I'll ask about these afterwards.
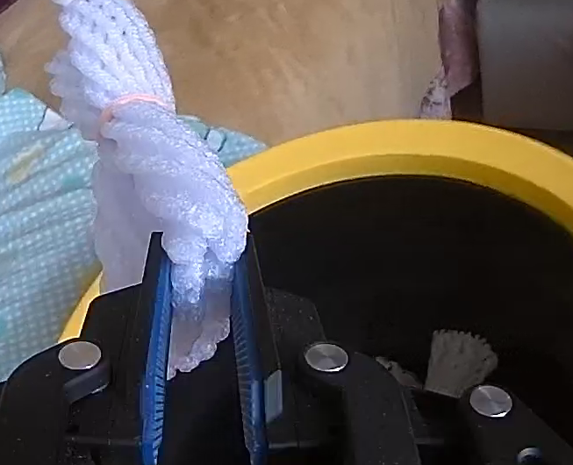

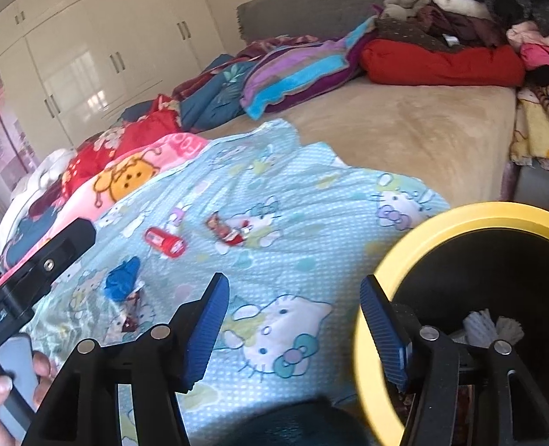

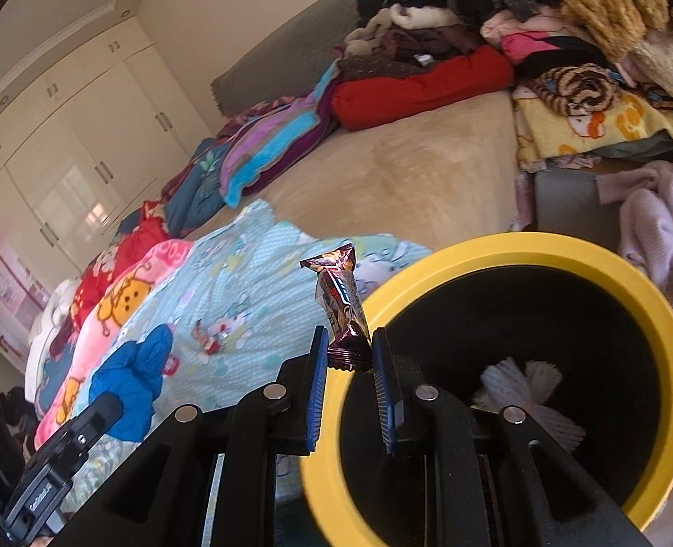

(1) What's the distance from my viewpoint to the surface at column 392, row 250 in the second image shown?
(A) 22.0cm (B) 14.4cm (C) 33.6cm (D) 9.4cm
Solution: A
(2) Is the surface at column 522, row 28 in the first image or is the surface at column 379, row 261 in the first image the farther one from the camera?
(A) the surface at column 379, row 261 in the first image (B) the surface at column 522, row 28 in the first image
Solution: B
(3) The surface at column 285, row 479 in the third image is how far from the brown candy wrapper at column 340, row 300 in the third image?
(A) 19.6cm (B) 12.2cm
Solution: A
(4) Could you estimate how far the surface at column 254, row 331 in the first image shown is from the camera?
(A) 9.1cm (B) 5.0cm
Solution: A
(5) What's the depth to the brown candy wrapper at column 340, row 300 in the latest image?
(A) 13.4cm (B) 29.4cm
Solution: A
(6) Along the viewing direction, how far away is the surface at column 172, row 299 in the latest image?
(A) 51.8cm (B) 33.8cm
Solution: A
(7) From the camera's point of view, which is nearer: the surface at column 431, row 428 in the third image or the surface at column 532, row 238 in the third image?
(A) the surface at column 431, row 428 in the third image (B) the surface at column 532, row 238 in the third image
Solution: A
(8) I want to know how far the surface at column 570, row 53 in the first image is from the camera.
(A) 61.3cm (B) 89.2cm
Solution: A
